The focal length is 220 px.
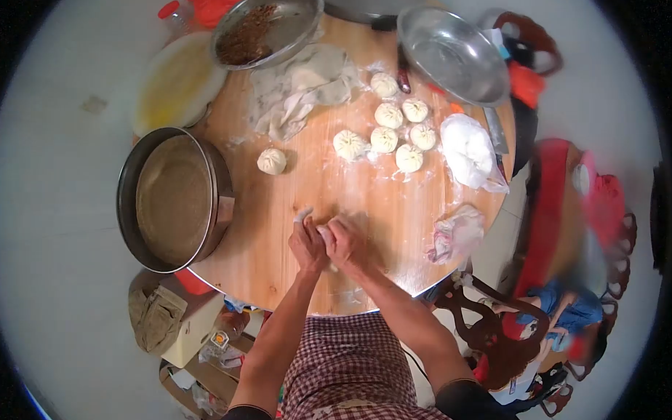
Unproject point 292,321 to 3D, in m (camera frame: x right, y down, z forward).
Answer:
(-0.080, 0.212, 0.383)

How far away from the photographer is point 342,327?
622 millimetres

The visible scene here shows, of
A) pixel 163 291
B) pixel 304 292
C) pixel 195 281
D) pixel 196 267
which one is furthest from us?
pixel 195 281

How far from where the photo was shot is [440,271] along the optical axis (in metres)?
0.554

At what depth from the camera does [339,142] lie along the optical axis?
0.508 meters

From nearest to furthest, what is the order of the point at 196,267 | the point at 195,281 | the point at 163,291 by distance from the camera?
the point at 196,267
the point at 163,291
the point at 195,281

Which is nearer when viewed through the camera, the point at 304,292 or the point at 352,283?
the point at 304,292

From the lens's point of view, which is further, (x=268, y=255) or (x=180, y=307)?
(x=180, y=307)

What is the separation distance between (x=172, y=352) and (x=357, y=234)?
3.129 feet

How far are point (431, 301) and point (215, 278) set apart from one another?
0.850m

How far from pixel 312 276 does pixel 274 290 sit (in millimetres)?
160

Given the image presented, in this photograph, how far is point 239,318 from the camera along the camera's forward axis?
1.040 m

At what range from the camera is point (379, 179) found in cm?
54.5

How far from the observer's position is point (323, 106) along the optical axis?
53.2 centimetres

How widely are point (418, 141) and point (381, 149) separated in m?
0.101

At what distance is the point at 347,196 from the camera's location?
0.544 m

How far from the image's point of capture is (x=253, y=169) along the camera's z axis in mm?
533

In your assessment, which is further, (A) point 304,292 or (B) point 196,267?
(B) point 196,267

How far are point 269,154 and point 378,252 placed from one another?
0.353m

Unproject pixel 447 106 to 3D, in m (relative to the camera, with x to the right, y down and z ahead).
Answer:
(0.328, -0.304, 0.544)

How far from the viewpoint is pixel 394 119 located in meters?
0.506

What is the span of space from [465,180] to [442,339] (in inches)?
15.93

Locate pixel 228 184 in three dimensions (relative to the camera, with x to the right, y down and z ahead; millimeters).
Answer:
(-275, -68, 525)
